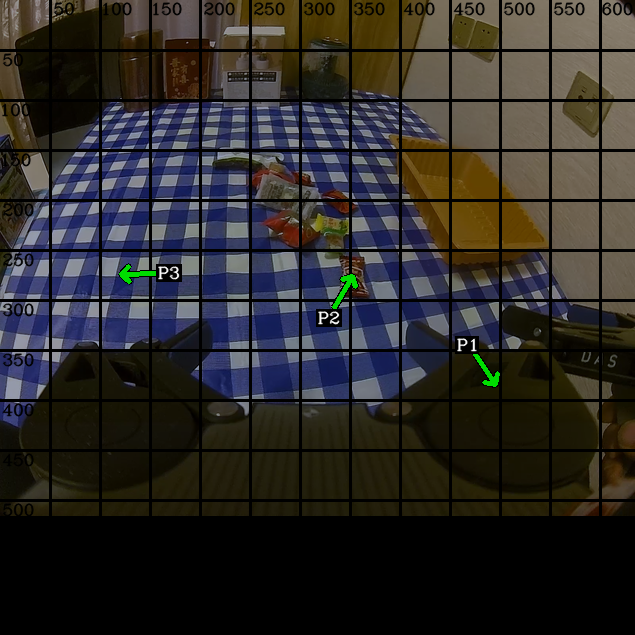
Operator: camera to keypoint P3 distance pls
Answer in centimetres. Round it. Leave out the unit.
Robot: 30
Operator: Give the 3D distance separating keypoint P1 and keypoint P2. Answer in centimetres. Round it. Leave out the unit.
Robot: 27
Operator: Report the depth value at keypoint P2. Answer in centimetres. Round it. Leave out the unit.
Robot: 33
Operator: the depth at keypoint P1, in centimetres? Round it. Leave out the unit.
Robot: 6
